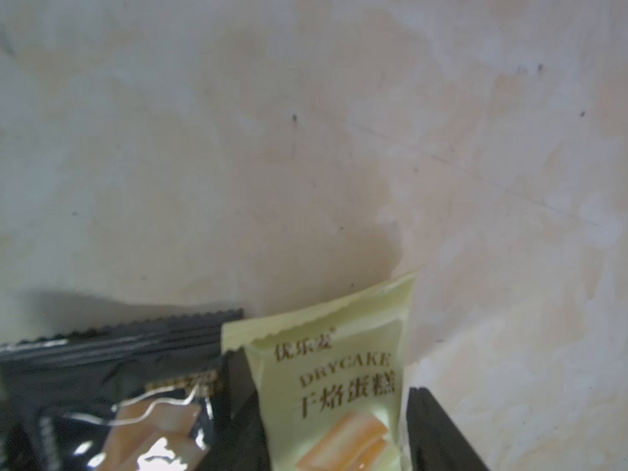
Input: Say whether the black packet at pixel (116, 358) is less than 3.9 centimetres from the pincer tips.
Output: no
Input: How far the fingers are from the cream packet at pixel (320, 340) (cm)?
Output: 3.0 centimetres
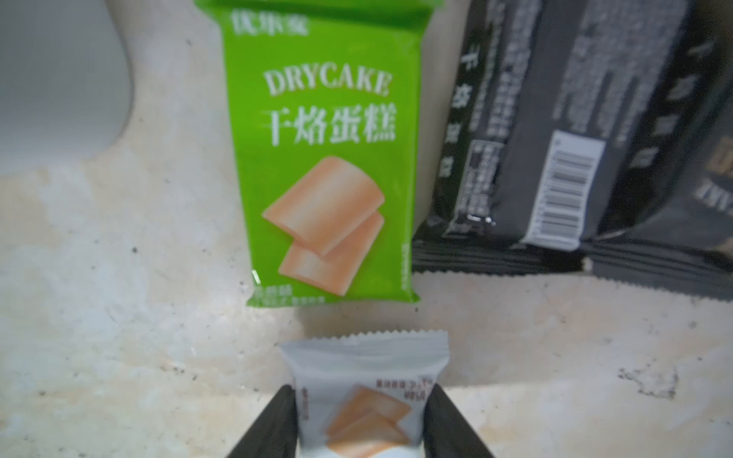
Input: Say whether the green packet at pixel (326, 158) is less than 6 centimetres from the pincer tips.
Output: no
